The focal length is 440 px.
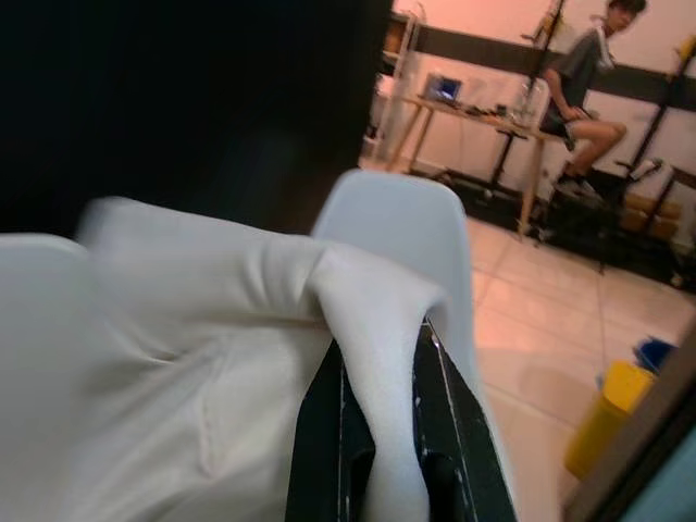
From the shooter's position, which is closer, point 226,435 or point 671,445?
point 226,435

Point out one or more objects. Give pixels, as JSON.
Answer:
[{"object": "person", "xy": [587, 65]}, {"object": "wooden table", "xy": [468, 114]}]

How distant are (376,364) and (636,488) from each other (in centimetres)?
103.6

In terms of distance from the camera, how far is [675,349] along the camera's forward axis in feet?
2.91

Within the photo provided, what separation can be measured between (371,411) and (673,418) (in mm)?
986

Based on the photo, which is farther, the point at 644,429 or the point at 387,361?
the point at 644,429

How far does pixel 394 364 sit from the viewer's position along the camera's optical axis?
0.08 m

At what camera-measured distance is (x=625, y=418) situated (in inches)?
38.52

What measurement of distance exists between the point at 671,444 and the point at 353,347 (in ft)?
3.23

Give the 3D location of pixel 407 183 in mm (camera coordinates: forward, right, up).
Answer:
(816, 107, 140)

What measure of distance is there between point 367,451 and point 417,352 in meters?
0.02

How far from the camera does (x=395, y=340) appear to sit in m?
0.08

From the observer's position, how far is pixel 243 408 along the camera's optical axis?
10.9 centimetres

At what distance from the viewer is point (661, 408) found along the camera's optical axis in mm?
846

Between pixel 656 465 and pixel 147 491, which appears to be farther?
pixel 656 465

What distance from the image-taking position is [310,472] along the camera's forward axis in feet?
0.21

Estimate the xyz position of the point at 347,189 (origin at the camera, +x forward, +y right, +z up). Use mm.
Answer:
(818, -3, 129)

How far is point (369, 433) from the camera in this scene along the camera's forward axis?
0.07m
